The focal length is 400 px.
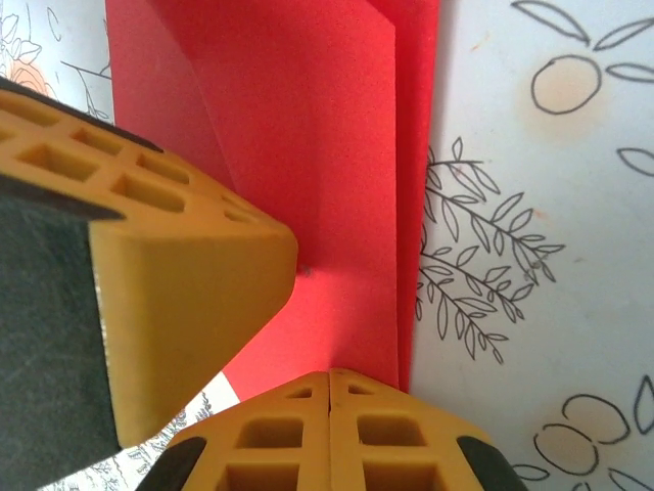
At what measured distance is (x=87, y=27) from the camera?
0.120m

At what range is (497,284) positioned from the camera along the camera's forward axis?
0.068m

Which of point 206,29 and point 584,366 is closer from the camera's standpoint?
point 584,366

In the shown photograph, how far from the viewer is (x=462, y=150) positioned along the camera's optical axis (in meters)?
0.067

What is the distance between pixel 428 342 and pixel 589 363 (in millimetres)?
27

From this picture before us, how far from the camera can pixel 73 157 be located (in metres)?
0.059

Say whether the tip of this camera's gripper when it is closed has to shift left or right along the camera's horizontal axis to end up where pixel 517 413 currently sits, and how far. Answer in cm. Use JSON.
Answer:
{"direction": "right", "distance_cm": 3.3}

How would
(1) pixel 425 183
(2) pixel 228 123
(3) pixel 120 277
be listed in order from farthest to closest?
(2) pixel 228 123 → (1) pixel 425 183 → (3) pixel 120 277

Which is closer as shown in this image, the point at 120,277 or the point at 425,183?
the point at 120,277

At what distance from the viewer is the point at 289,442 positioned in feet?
0.242

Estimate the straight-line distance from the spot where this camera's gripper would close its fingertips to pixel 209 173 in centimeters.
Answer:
6.1

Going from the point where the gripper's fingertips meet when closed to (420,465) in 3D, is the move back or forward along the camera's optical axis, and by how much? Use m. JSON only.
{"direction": "back", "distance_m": 0.034}

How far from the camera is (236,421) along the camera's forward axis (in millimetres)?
69

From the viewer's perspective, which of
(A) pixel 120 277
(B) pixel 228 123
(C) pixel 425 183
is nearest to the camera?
(A) pixel 120 277

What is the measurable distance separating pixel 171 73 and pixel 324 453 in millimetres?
93

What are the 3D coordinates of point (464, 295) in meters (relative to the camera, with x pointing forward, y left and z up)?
(0.072, -0.024, -0.009)

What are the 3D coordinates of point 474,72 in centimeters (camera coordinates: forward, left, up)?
(6.3, -2.3, 2.7)

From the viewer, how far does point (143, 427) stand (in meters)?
0.057

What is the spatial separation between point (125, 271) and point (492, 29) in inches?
2.43

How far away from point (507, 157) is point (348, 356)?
0.051 metres

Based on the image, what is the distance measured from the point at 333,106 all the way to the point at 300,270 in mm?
35

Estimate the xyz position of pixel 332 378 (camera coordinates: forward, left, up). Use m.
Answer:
(0.085, -0.001, -0.028)

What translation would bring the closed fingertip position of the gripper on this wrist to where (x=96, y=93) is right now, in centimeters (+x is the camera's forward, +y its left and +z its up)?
(3.2, 7.3, 8.2)

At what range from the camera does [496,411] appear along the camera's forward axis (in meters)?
0.074

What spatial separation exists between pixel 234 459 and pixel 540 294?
0.054 meters

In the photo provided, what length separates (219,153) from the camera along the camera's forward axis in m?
0.097

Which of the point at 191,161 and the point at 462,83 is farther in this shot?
the point at 191,161
